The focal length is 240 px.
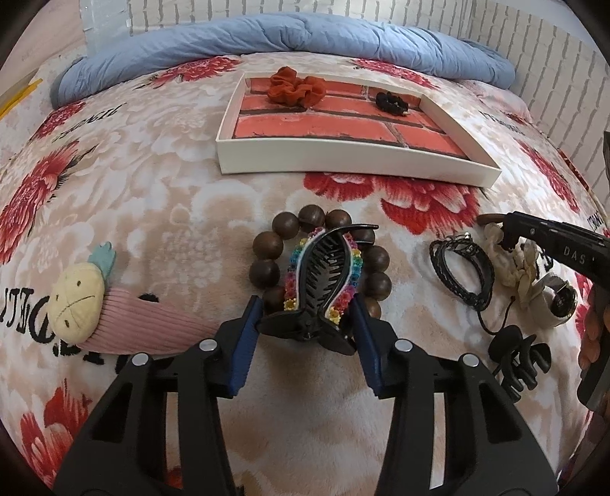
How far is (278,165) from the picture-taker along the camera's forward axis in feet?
0.654

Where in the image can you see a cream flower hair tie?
(522,271)

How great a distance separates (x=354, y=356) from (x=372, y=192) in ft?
0.465

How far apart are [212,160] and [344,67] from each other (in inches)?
19.90

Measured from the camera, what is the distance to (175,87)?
35.4 centimetres

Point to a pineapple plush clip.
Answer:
(80, 294)

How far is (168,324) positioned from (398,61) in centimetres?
94.7

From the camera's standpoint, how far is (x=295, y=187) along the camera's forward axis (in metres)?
0.197

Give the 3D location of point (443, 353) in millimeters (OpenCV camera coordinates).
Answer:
(90, 72, 122)

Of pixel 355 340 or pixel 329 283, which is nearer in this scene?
pixel 355 340

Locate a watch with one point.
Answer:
(560, 301)

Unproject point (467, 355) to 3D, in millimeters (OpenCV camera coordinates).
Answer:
(58, 40, 62)

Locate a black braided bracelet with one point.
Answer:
(459, 271)

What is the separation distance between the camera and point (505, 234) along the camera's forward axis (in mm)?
162

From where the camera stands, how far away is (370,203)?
7.67 inches

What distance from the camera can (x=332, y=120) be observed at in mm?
272

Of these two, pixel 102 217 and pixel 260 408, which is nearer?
pixel 260 408

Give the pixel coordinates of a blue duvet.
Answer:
(286, 42)

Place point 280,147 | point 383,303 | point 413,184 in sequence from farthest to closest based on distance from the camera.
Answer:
point 413,184 > point 280,147 > point 383,303

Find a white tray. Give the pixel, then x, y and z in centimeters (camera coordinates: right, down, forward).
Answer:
(343,160), at (3.5, -7.4, 20.1)

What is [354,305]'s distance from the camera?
105mm

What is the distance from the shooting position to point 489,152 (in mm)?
303

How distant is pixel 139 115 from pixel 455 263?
1.576 feet
